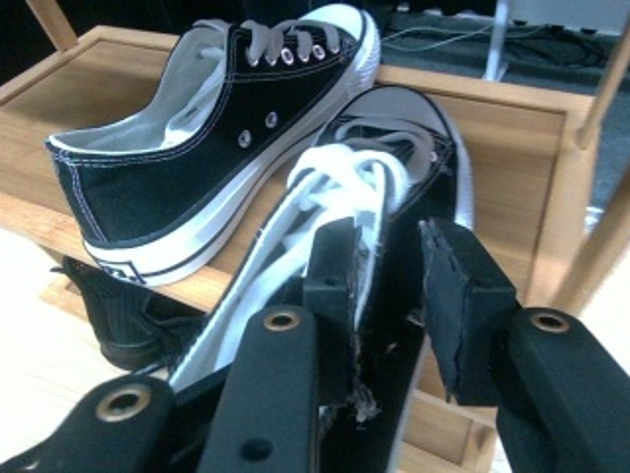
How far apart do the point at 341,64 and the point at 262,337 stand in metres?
0.221

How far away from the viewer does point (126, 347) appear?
0.366 meters

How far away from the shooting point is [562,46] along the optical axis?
1.724m

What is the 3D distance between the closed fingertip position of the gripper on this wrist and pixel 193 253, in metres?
0.129

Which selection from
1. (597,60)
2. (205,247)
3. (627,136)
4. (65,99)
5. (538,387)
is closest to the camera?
(538,387)

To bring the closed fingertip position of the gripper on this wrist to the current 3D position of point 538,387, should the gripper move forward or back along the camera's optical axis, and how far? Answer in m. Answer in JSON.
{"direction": "back", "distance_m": 0.053}

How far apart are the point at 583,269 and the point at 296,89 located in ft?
0.547

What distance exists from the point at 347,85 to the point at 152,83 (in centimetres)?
19.0

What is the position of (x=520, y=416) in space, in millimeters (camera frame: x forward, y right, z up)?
(65, 32, -28)

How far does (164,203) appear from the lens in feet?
0.650

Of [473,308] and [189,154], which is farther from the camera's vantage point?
[189,154]

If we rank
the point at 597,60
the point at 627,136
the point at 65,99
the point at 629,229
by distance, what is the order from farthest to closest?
the point at 597,60 > the point at 627,136 > the point at 65,99 > the point at 629,229

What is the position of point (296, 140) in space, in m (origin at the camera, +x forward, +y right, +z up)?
(0.250, -0.010, 0.055)

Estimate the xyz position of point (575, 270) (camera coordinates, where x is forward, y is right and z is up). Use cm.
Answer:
(14.2, 9.1, -1.2)

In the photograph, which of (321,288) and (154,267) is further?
(154,267)

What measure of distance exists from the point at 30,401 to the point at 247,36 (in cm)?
38.7

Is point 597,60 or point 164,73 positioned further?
point 597,60

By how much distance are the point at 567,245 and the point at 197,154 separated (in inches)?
7.18

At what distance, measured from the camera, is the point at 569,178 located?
228 mm

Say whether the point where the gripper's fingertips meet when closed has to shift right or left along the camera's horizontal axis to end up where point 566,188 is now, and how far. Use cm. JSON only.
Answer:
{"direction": "right", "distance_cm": 12.0}

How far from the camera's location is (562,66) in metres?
1.646

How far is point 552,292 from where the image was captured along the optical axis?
18.6cm

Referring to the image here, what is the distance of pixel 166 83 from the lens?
9.04 inches

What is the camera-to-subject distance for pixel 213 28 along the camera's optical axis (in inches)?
8.94

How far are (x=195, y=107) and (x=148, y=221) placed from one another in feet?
0.239

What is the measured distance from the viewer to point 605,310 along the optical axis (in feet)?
1.212

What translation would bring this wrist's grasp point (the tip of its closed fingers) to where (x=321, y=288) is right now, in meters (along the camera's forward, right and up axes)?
(-0.036, -0.016, -0.003)
